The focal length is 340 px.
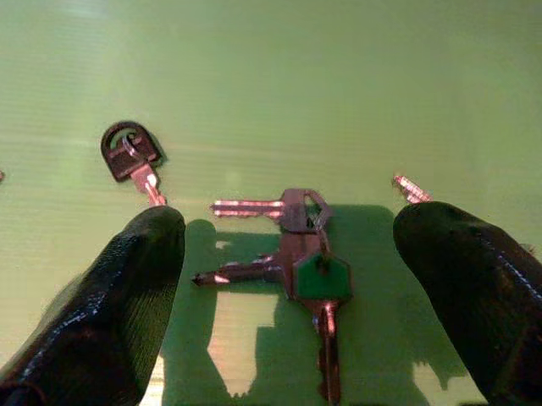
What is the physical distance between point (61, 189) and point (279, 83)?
0.337 ft

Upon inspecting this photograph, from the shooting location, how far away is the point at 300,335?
11.9 centimetres

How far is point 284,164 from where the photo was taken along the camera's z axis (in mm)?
143

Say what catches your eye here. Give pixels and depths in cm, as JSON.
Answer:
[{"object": "green tag", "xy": [323, 280], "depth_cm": 12.2}]

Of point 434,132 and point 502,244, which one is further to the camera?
point 434,132

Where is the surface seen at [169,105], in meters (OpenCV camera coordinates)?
(-0.045, -0.042, 0.148)

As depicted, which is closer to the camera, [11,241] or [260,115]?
[11,241]

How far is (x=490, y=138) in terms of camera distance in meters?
0.161

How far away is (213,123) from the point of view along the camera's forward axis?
5.80 inches

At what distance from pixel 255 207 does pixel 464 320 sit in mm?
80

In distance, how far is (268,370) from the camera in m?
0.114

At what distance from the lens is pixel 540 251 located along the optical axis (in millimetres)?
139

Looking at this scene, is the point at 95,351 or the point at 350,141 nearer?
the point at 95,351

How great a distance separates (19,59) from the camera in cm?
14.8

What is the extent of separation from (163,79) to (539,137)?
180 millimetres

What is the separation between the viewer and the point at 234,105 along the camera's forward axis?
15.2 centimetres

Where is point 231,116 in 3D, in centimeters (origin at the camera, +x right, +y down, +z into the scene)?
(-1.8, -3.7, 15.0)
